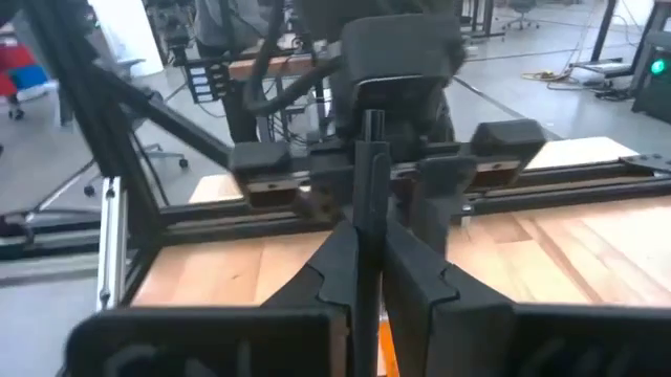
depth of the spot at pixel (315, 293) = 6.4 centimeters
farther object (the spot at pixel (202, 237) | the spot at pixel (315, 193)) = The spot at pixel (202, 237)
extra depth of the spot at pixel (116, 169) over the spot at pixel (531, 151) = 18.8 centimeters
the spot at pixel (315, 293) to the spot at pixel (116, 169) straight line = 42.6 centimeters
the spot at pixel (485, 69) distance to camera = 416.5 centimeters
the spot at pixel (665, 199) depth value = 46.1 centimeters
